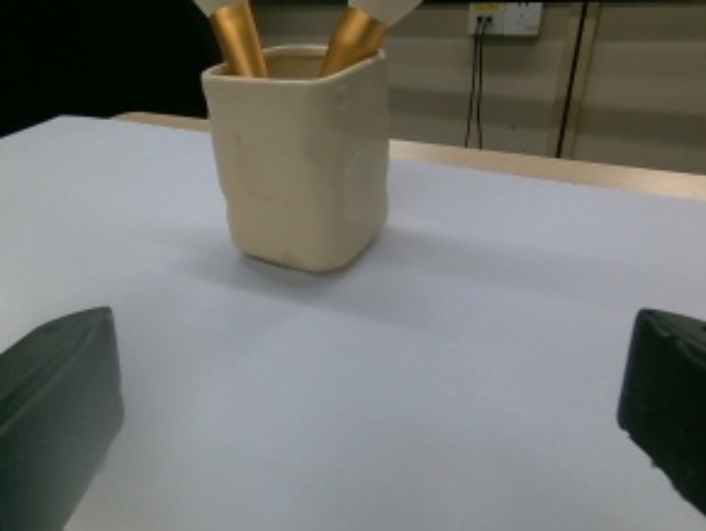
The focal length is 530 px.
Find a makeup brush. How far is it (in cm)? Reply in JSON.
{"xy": [351, 49], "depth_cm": 27.3}
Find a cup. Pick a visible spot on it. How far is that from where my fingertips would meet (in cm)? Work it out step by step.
Where the fingertips would meet: pixel (362, 322), depth ≈ 11.2 cm
Cup: pixel (298, 123), depth ≈ 25.0 cm
Forward = object depth - fingertip depth = 25.0 - 11.2 = 13.8 cm
Right of the fingertips ≈ -1.9 cm
Down from the fingertips ≈ -8.6 cm
Distance = sqrt(forward^2 + right^2 + down^2) = sqrt(13.8^2 + (-1.9)^2 + (-8.6)^2) = 16.4 cm
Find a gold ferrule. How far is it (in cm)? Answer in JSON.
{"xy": [232, 25], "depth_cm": 27.7}
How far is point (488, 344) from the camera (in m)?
0.247
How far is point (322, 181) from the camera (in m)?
0.266
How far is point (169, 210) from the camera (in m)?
0.397
